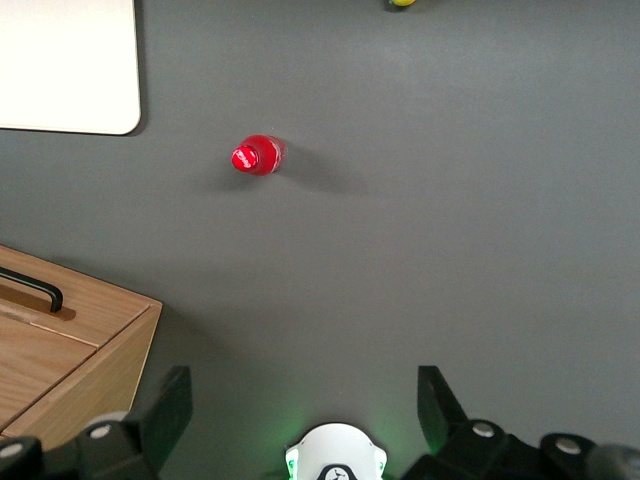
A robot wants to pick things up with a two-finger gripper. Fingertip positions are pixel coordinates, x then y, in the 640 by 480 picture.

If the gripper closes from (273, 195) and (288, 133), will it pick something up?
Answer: No

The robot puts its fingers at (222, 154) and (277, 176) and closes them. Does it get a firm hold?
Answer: Yes

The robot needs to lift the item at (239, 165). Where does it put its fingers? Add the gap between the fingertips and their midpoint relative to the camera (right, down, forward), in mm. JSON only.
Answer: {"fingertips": [[230, 177], [274, 138]], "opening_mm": 71, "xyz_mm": [-86, -98, 460]}

